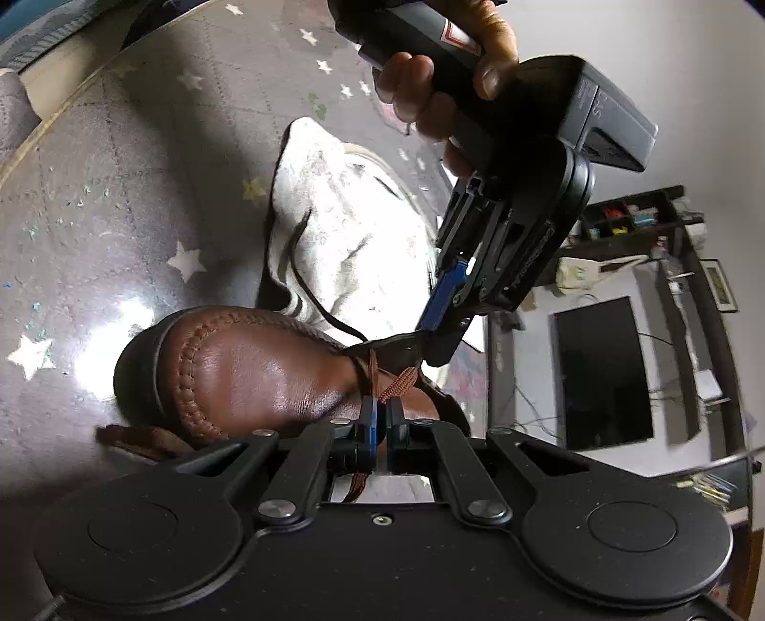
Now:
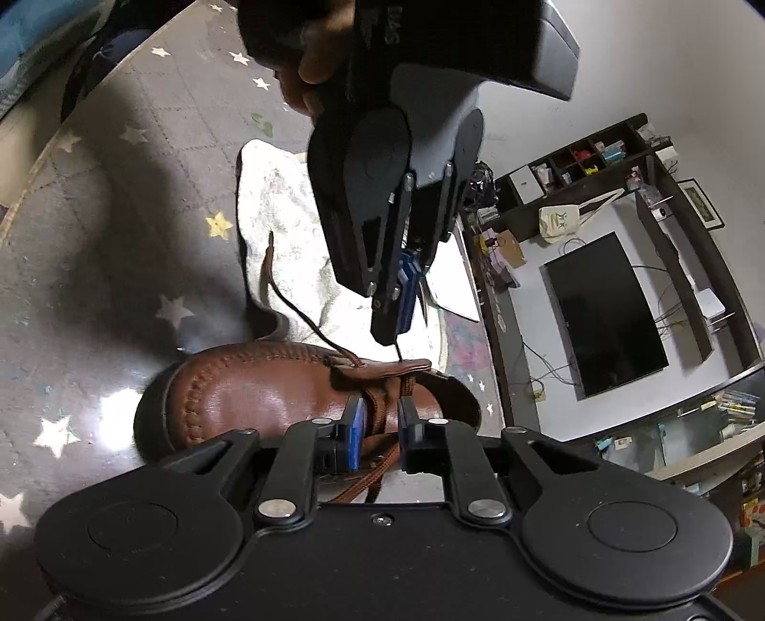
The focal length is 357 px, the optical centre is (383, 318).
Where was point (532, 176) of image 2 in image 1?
hidden
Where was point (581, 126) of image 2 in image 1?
[616, 186]
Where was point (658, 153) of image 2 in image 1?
[687, 227]
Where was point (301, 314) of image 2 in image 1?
[314, 299]
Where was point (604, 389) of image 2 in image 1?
[585, 448]
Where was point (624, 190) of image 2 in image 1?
[648, 257]
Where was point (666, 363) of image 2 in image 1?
[651, 435]
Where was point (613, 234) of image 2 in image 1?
[627, 298]
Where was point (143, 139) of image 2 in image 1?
[198, 86]
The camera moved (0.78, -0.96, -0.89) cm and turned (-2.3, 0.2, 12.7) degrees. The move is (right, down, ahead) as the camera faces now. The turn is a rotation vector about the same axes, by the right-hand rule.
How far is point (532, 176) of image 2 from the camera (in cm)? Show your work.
Same point in image 1: hidden, so can't triangulate
Depth ~ 238.5 cm
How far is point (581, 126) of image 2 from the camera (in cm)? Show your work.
Same point in image 1: (616, 186)
Lens distortion: too large to triangulate
Depth ~ 208.0 cm
